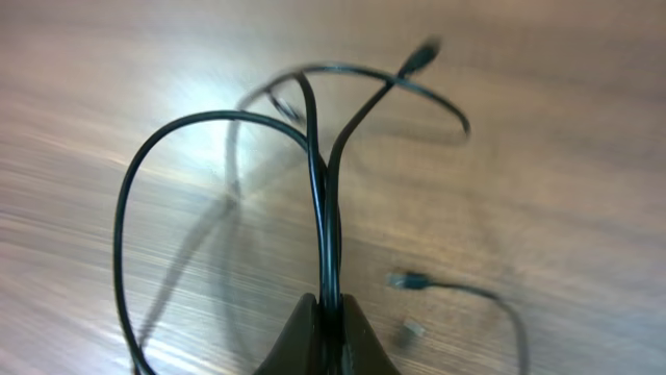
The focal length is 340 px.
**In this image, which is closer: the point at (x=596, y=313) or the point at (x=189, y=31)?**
point at (x=596, y=313)

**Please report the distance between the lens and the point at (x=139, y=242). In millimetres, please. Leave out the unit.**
305

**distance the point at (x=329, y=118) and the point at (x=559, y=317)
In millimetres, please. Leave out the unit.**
231

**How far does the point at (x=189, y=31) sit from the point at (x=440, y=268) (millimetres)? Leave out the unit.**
309

